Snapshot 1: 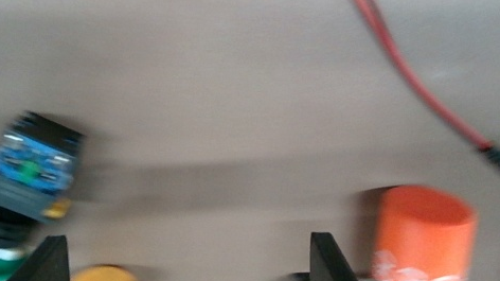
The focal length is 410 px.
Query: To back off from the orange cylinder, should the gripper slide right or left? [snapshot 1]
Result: left
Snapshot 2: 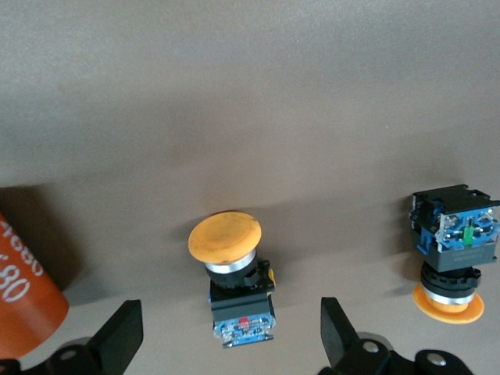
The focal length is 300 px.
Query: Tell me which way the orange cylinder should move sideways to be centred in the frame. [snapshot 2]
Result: right
